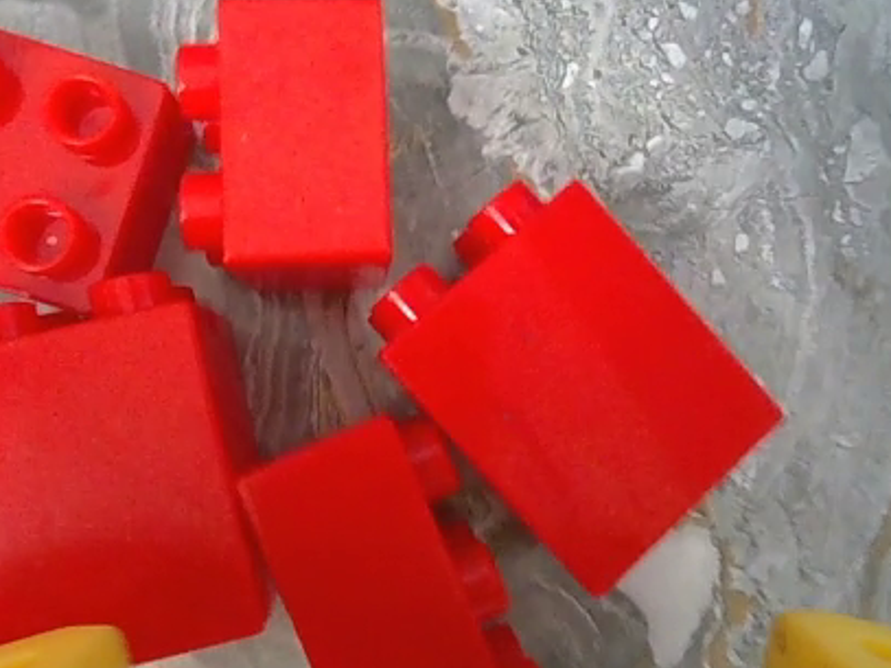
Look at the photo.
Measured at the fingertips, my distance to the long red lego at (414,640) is 0.4 cm.
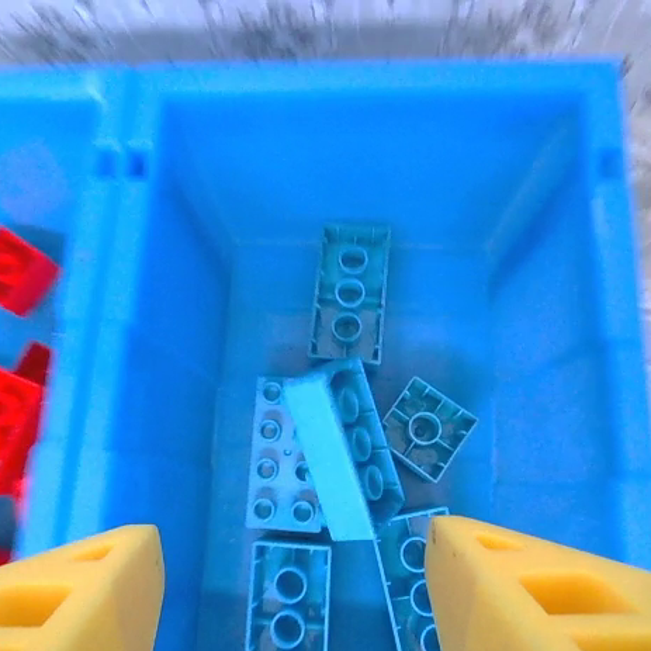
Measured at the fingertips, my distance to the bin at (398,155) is 15.2 cm.
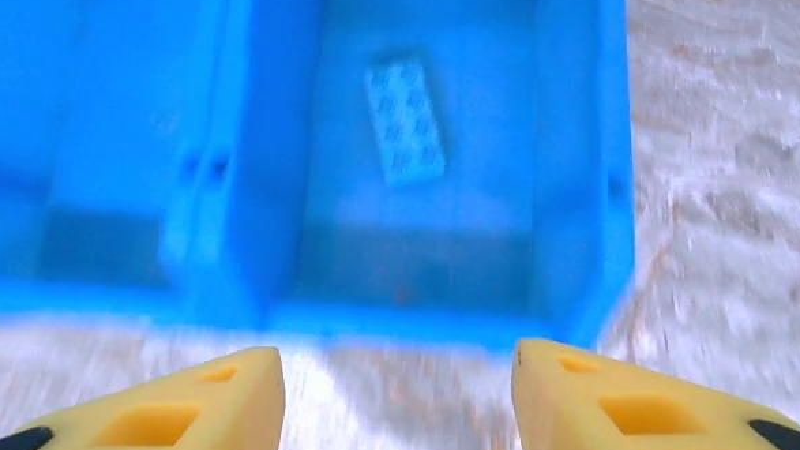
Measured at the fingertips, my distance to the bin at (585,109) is 14.8 cm.
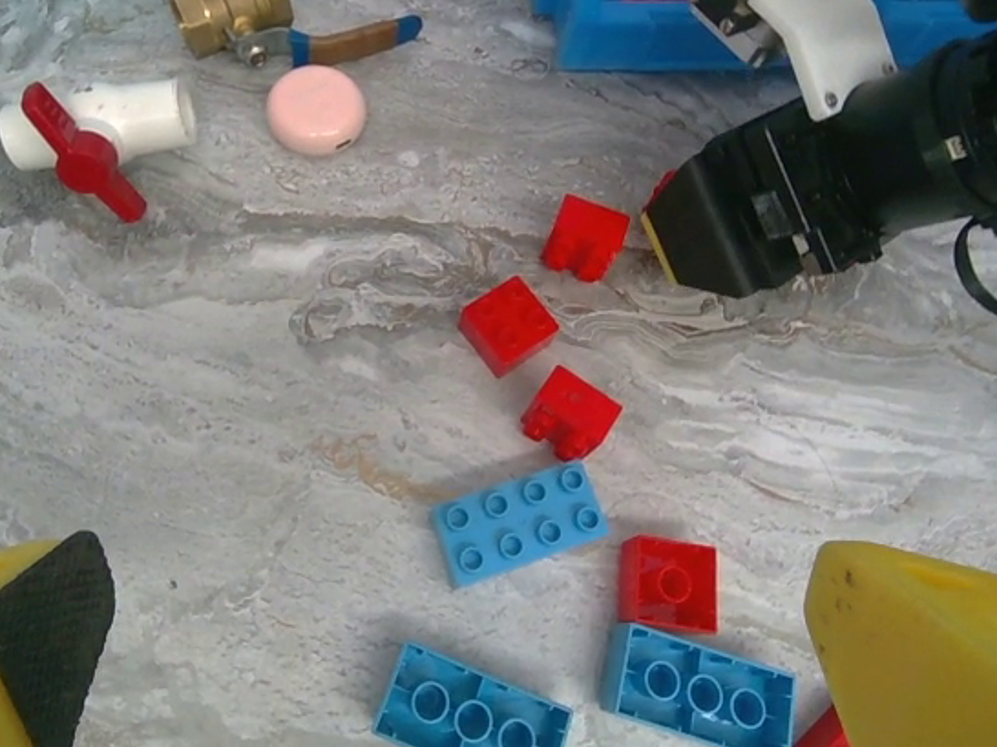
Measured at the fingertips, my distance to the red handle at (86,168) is 27.4 cm.
